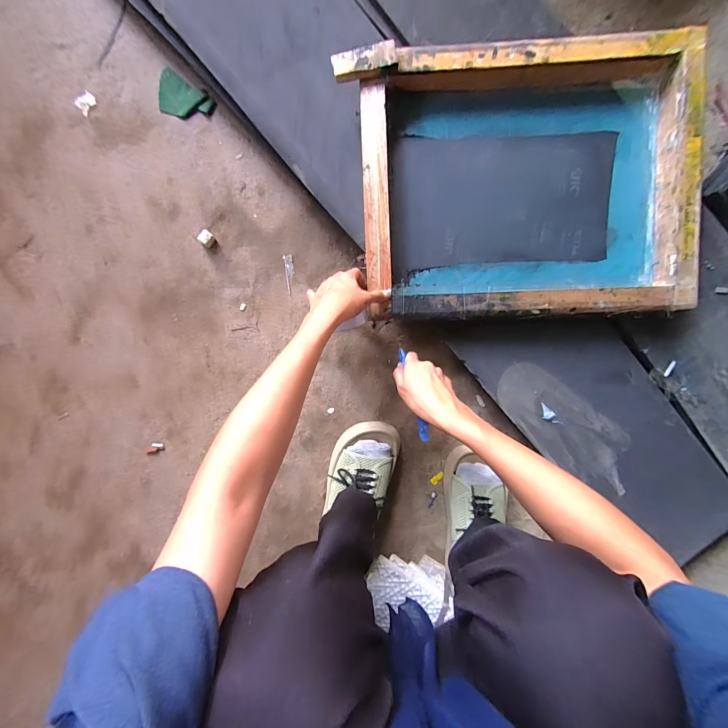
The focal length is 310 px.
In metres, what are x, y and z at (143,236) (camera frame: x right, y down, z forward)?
(-0.370, -0.213, 0.518)

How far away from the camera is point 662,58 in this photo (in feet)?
1.38

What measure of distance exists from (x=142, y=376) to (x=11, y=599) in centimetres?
45.3

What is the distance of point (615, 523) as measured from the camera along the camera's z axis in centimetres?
26.6

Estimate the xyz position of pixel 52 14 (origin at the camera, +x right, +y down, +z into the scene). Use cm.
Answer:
(-50.0, -56.2, 49.6)

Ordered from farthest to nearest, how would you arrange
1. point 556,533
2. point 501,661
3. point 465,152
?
point 465,152 → point 556,533 → point 501,661

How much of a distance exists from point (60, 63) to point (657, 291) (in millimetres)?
987

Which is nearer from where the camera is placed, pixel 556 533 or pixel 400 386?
pixel 556 533

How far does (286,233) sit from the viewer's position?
1.727ft

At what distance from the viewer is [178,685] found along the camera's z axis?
0.450 ft

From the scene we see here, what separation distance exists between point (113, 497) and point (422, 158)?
762 mm

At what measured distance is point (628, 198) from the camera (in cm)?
46.6

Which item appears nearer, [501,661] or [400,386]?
[501,661]

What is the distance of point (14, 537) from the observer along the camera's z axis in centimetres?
52.2

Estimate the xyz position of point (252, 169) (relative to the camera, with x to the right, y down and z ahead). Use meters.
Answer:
(-0.188, -0.328, 0.520)

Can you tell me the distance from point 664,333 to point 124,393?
866mm

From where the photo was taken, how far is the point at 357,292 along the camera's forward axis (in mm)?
392

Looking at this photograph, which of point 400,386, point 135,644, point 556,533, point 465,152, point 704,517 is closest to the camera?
point 135,644

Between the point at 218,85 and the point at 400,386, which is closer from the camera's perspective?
the point at 400,386

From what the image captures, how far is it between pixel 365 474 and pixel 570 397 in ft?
1.15

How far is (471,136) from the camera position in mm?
465

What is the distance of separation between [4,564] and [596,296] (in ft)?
3.43

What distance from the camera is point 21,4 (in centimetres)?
49.4
